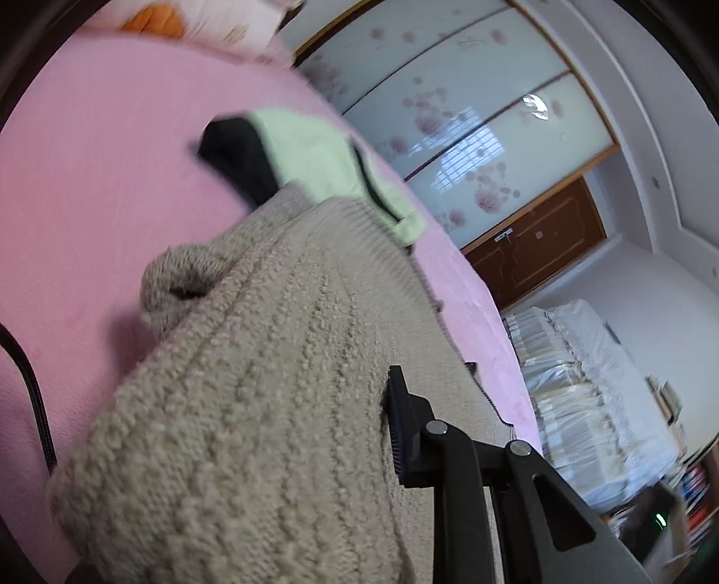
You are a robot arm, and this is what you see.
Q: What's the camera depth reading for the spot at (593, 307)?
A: 73.2 inches.
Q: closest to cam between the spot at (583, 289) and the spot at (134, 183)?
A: The spot at (134, 183).
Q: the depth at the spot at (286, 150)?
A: 9.2 inches.
